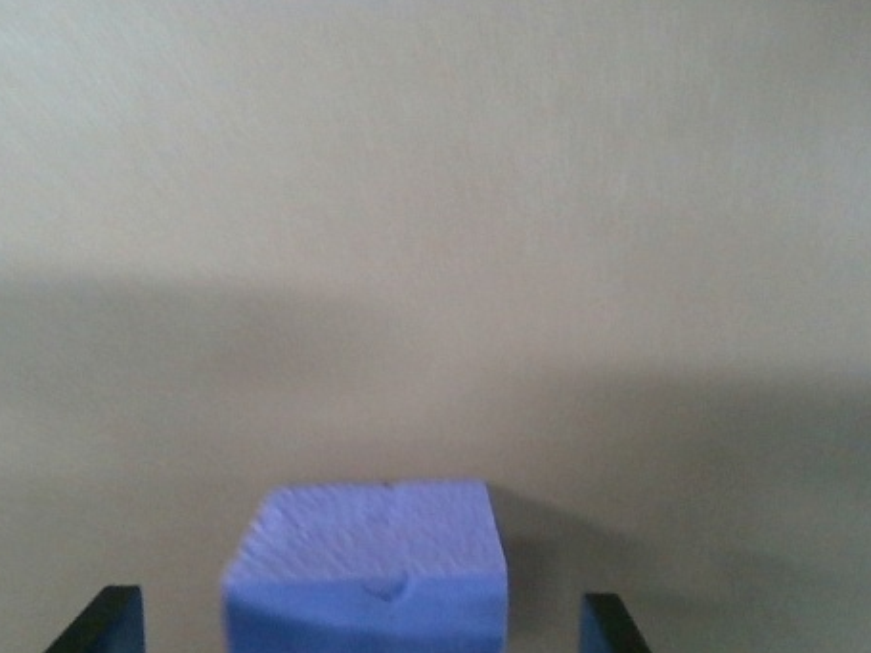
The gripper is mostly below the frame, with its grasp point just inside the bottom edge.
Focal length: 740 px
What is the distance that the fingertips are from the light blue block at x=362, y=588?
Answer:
About 3 cm
